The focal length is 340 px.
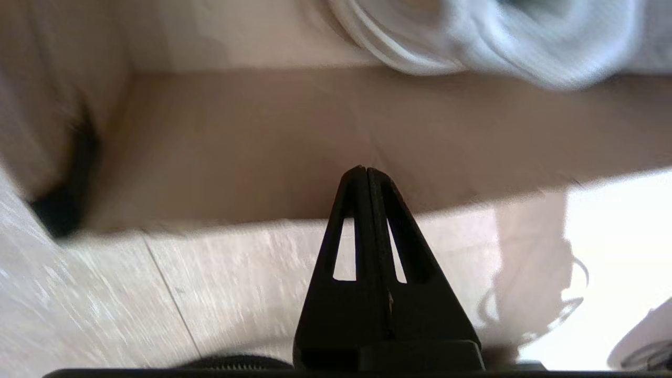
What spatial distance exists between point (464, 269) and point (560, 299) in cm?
26.0

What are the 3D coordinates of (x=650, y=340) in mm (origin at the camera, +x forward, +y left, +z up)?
(831, -771, -359)

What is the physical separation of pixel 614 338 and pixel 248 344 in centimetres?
80.3

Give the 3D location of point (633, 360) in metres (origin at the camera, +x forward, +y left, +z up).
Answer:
(0.907, -0.796, -0.443)

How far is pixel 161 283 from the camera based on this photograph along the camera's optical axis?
0.295 meters

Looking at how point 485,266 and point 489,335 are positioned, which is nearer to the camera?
point 485,266

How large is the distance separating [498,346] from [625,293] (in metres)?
0.241

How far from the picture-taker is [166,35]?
183mm

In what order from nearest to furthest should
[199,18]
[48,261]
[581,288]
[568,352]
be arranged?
1. [199,18]
2. [48,261]
3. [581,288]
4. [568,352]

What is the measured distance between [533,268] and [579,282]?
139mm

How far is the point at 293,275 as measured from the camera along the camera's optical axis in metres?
0.335

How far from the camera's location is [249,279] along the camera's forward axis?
31.9cm

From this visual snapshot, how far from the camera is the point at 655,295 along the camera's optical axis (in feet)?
2.080

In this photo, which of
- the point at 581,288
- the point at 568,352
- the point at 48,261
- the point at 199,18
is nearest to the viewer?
the point at 199,18

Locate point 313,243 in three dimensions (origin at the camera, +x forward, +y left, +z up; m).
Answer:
(0.311, 0.020, -0.045)

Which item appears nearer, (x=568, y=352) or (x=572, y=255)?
(x=572, y=255)

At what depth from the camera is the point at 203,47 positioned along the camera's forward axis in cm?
18.9

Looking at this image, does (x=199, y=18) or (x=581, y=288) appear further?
(x=581, y=288)

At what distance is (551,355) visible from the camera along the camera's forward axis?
688 millimetres

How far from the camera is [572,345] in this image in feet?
2.265

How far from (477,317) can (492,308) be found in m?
0.025

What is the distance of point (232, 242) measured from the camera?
0.928 ft

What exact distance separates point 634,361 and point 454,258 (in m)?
0.962
